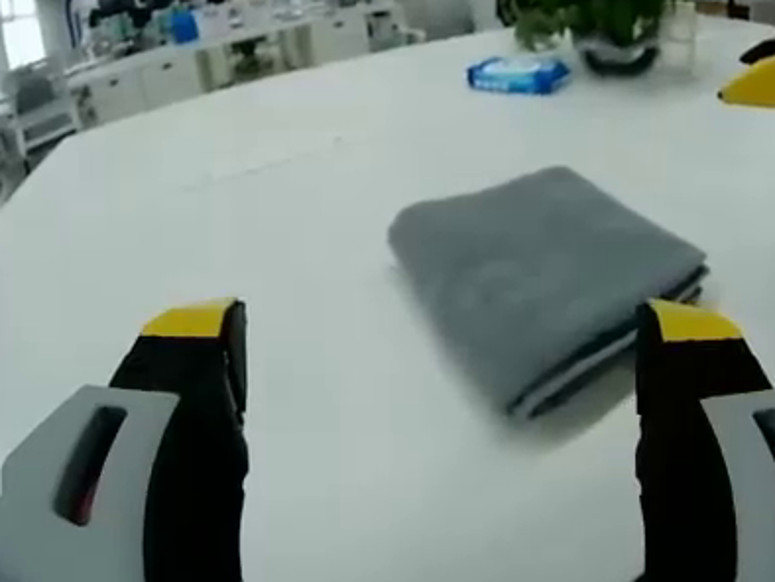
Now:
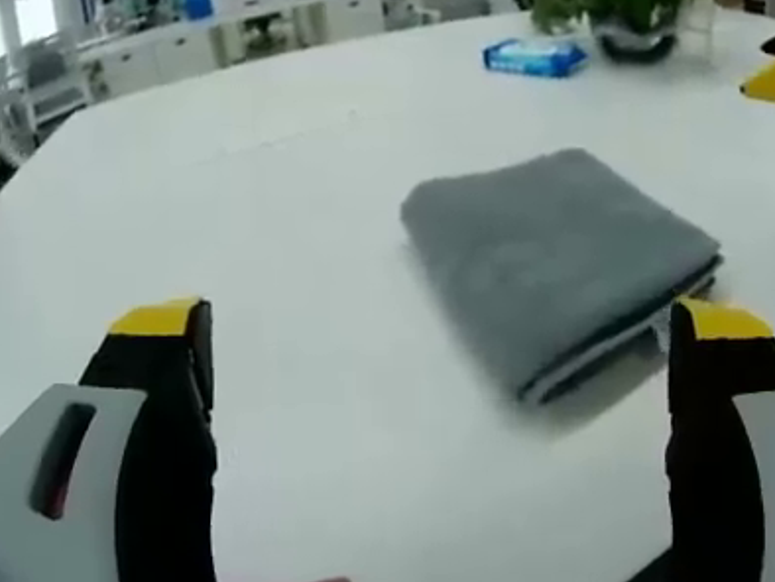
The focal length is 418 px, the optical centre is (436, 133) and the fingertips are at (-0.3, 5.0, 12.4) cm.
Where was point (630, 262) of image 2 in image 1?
[614, 277]
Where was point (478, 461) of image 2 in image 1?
[471, 477]
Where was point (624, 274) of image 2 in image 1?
[609, 289]
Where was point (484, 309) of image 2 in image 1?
[471, 328]
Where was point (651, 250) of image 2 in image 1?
[636, 264]
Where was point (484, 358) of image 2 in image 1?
[475, 378]
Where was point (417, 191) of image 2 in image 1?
[404, 214]
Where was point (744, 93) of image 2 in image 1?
[722, 99]
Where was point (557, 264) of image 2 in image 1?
[541, 281]
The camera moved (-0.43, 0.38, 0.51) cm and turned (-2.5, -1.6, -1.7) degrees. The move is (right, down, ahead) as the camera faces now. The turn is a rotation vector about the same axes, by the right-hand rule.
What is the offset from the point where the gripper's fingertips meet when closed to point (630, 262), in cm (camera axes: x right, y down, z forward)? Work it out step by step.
Match in image 1: (614, 277)
Lens distortion: too large to triangulate
Estimated depth ~ 22.3 cm
Right of the camera ~ 11.6 cm
Down from the camera ~ 7.8 cm
Offset = (right, down, depth) - fingertips = (11.6, 7.8, 22.3) - (-0.3, 5.0, 12.4) = (11.9, 2.8, 9.9) cm
Is that point where the fingertips would close? no
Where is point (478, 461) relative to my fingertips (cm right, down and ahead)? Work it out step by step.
Match in image 1: (471, 477)
Lens distortion: too large to triangulate
Estimated depth ~ 15.6 cm
Right of the camera ~ 2.1 cm
Down from the camera ~ 15.9 cm
Offset = (right, down, depth) - fingertips = (2.1, 15.9, 15.6) - (-0.3, 5.0, 12.4) = (2.4, 10.9, 3.2) cm
Is that point where the fingertips would close? no
